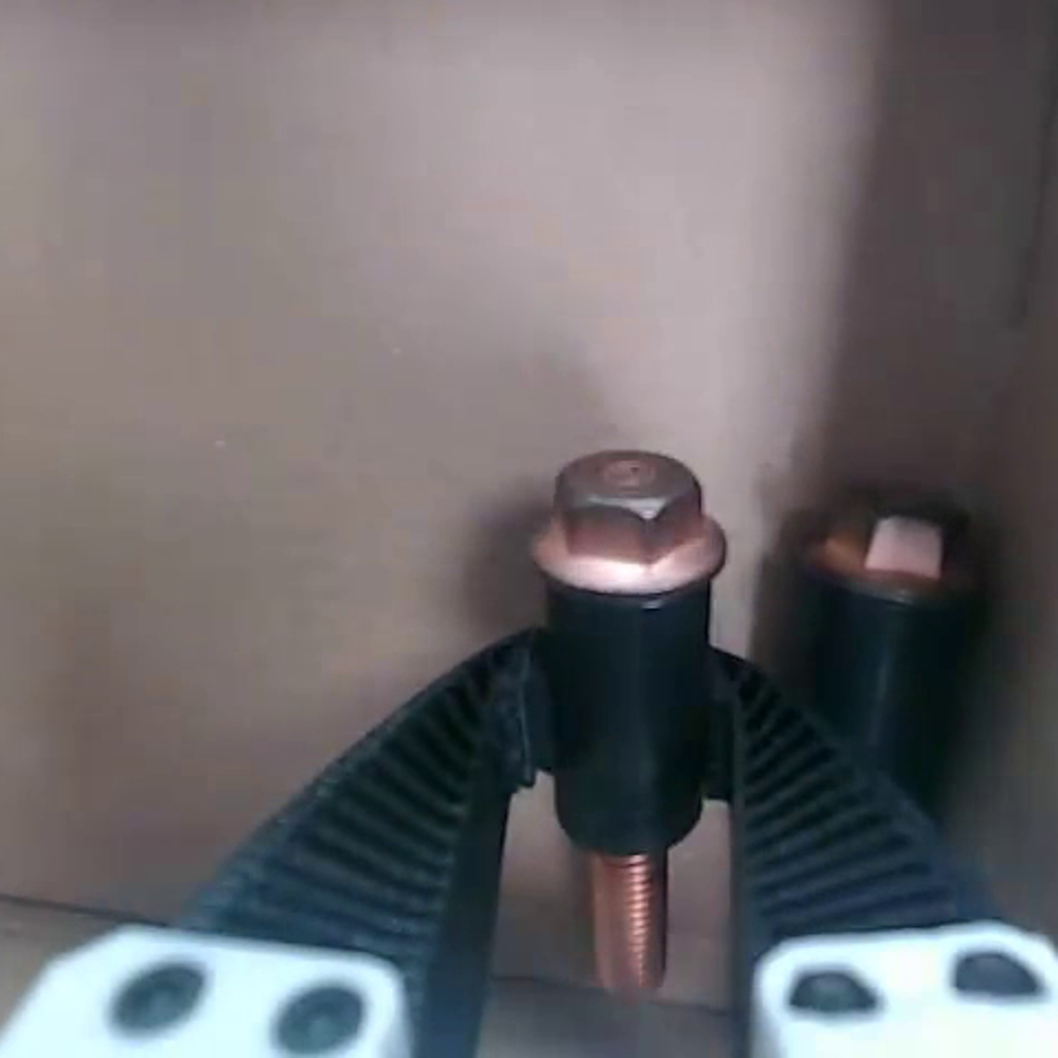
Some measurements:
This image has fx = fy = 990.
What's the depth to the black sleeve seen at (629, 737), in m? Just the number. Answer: 0.120
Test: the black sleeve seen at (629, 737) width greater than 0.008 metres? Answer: yes
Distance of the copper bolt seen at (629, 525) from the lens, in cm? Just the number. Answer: 10.8
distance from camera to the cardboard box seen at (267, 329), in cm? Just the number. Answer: 13.2
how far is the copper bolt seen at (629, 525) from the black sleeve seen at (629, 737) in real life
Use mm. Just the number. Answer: 28
